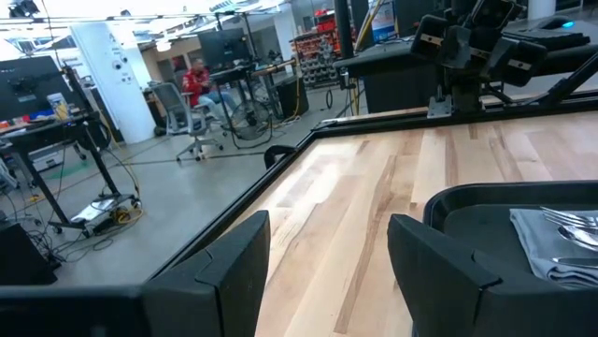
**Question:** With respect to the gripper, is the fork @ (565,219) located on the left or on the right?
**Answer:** Right.

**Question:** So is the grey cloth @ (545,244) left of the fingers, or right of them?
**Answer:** From what I can see, right.

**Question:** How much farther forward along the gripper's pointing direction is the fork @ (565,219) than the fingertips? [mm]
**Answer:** Looks like 180 millimeters.

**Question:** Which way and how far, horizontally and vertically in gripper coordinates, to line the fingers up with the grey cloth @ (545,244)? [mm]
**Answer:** Go 227 millimeters right and 112 millimeters down.

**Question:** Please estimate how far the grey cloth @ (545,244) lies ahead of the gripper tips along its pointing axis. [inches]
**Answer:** 6.1 inches forward.

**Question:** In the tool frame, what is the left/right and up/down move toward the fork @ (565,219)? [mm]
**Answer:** The gripper should go 264 millimeters right and 98 millimeters down.

